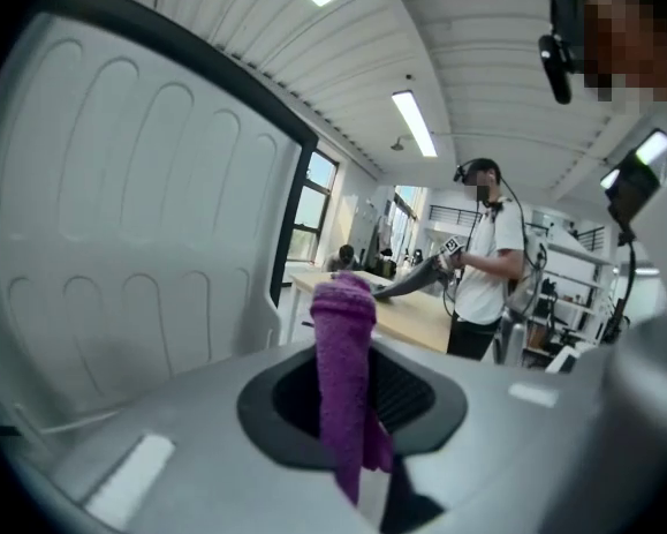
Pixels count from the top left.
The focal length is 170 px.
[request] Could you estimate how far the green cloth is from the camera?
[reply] I can't see the green cloth here.
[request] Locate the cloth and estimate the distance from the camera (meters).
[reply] (x=346, y=368), 0.08 m
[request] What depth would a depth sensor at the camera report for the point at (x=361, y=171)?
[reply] 3.02 m
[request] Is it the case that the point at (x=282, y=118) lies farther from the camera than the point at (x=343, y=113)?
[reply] no
